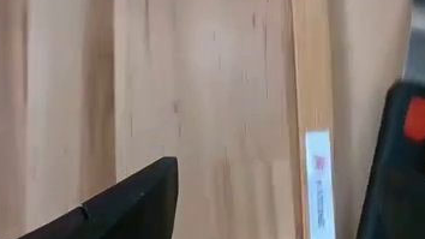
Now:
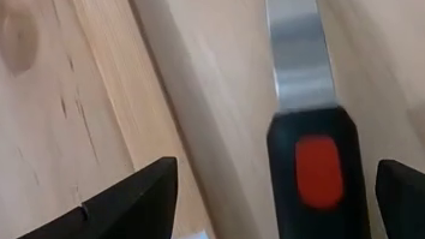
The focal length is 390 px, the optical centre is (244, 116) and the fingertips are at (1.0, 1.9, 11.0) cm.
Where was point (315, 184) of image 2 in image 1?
[415, 125]
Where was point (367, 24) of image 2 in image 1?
out of view
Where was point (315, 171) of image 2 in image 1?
[417, 118]
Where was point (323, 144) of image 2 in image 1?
out of view
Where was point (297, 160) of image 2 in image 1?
[408, 108]
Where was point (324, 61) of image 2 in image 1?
out of view
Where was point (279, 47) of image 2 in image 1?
[412, 43]
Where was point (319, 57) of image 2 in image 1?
out of view
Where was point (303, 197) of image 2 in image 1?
[405, 129]
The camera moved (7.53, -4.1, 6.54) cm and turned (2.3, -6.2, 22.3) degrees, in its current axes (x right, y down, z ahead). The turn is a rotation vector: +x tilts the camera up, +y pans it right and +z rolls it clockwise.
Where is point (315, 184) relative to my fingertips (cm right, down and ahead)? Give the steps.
Match in image 1: (415, 125)
Lens distortion: small
Without the rotation = (415, 125) rotated by (-2.3, 6.2, -22.3) degrees = (460, 64)
Parallax in x = 460 − 315 = 145 px
Pixels from centre = 460 − 244 = 216 px
Depth = (focal length × move right − pixels from centre × move ahead) ÷ parallax = (390 × 7.53 − 216 × 6.54) ÷ 145 = (2936.7 − 1412.64) ÷ 145 = 1524.06 ÷ 145 = 10.5 cm
Right of the camera = (x − centre x) × depth ÷ focal length = (315 − 244) × 10.5 ÷ 390 = 1.9 cm
Down from the camera = (y − centre y) × depth ÷ focal length = (184 − 116) × 10.5 ÷ 390 = 1.8 cm
Offset = (right, down, depth) − fingertips = (1.9, 1.8, 10.5) − (1.0, 1.9, 11.0) = (0.9, -0.1, -0.5) cm
Is that point where the fingertips would close? yes
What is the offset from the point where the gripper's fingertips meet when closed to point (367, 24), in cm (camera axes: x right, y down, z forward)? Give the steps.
Match in image 1: out of view, so can't triangulate
Estimated depth ≈ 13.3 cm
Right of the camera = (x − centre x) × depth ÷ focal length = (367 − 244) × 13.3 ÷ 390 = 4.2 cm
Down from the camera = (y − centre y) × depth ÷ focal length = (24 − 116) × 13.3 ÷ 390 = -3.1 cm
Offset = (right, down, depth) − fingertips = (4.2, -3.1, 13.3) − (1.0, 1.9, 11.0) = (3.2, -5.0, 2.3) cm
Is that point where the fingertips would close? no
